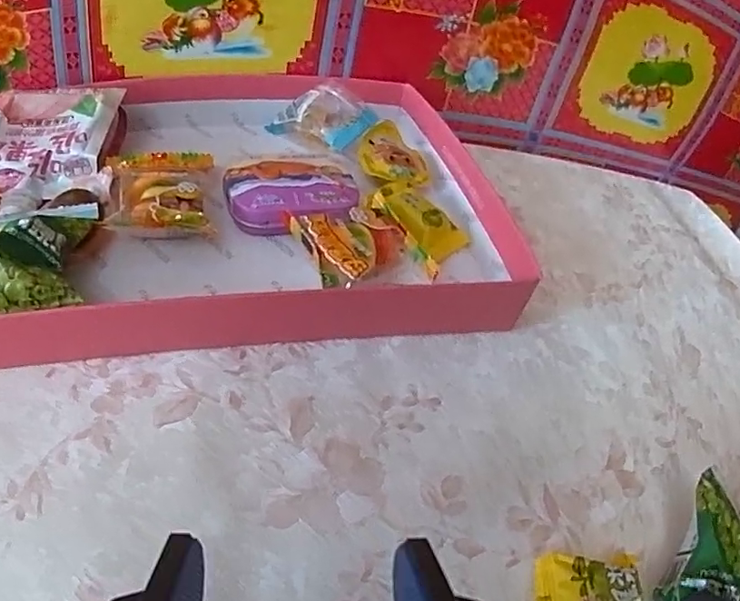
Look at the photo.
Depth of the point at <192, 140> minus depth of the point at <181, 187>, in inches? Answer in JSON.
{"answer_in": 2.6}
Is it the point at <458, 44> or the point at <433, 461> that's farther from the camera? Answer in JSON.
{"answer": "point at <458, 44>"}
Between the point at <709, 221> and the point at <243, 302>, which is nearer the lens? Answer in JSON.
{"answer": "point at <243, 302>"}
Tell me the distance from the viewpoint to the point at <162, 25>. Report lengths in inches. Answer in JSON.
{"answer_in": 10.1}
